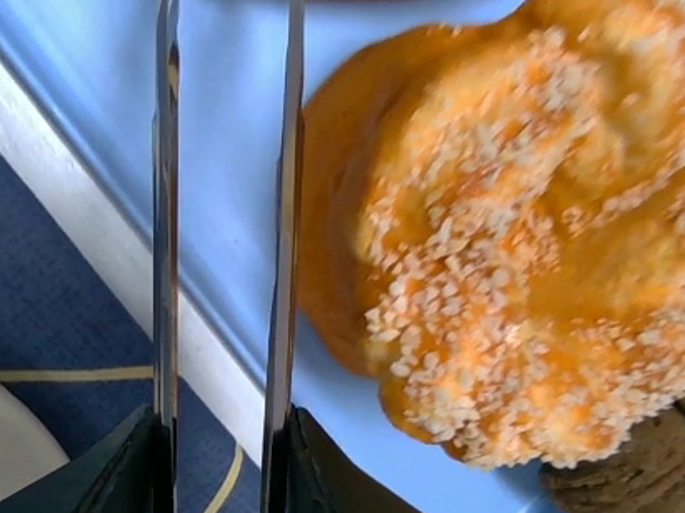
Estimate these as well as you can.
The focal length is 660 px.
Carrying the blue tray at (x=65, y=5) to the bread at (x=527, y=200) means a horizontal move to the right in the frame.
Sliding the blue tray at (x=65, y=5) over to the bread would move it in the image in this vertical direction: down.
